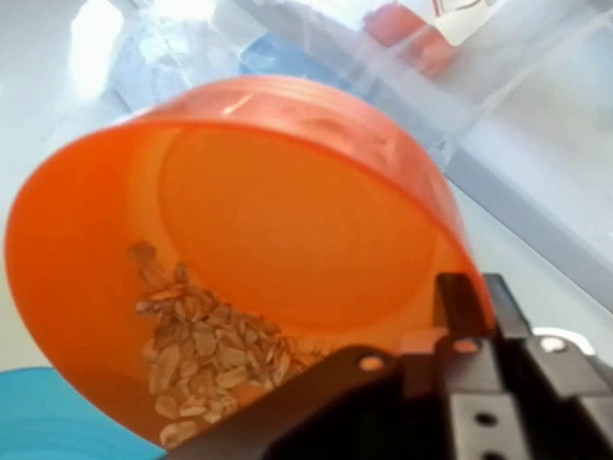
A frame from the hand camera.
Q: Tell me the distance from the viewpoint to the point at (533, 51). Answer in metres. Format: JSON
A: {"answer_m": 0.30}
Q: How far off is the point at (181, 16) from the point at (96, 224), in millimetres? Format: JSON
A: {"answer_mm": 226}
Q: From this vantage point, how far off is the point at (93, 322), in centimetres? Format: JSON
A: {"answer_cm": 18}
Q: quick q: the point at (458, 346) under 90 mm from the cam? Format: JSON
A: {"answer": false}
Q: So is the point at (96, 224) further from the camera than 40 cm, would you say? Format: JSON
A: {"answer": false}
